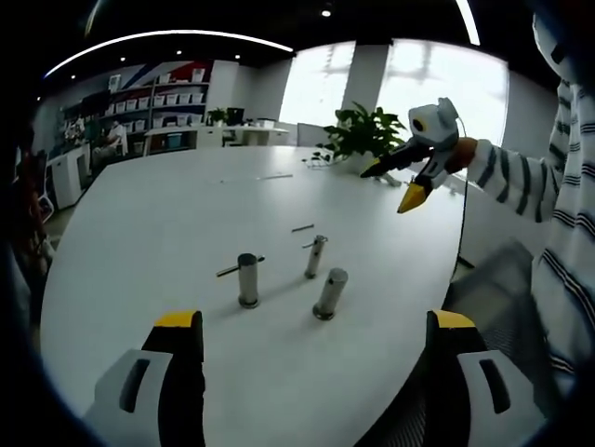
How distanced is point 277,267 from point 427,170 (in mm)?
262

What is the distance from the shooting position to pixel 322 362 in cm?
16.3

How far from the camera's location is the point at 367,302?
0.803 ft

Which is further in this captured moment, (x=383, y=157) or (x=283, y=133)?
(x=283, y=133)

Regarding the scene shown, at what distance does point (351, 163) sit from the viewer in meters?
0.911

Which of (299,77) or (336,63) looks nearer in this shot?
(336,63)

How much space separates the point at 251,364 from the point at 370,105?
9.924ft

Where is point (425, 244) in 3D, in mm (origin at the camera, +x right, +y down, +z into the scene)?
(279, 40, 422)

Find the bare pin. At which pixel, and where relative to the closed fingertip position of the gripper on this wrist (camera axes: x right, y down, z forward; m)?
[330,293], offset (0.017, 0.008, 0.076)

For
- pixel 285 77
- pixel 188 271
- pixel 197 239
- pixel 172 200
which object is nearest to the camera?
pixel 188 271

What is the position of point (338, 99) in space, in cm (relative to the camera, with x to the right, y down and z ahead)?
(47.4, -216.3, 278.5)

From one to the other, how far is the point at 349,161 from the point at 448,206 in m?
0.591

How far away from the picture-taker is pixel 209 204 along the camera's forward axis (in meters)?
0.389

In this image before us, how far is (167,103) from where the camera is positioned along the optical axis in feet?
9.656

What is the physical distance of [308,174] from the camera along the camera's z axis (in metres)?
0.730

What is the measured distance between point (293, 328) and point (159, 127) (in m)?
5.191

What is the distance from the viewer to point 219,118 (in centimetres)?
259.1

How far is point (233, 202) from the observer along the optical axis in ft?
1.369
